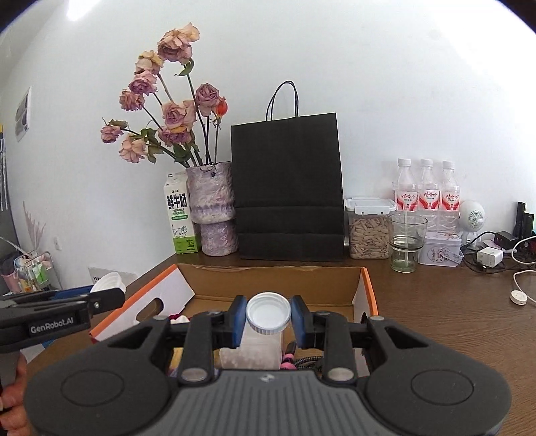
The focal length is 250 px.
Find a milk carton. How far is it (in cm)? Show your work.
Pixel: (179, 221)
Edges: (172, 173), (188, 253)
Size in pixels = √((188 - 172)² + (253 - 173)²) = 82 px
Real size ≈ 23.3 cm
Distance = focal length × real size / size in pixels = 250 × 23.3 / 82 = 71.0 cm
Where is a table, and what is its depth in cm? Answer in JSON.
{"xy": [452, 319], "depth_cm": 29.4}
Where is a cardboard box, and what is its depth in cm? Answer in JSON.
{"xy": [275, 285], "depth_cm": 40.0}
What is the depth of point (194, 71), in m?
0.601
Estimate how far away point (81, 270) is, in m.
1.127
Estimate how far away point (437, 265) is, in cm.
45.9
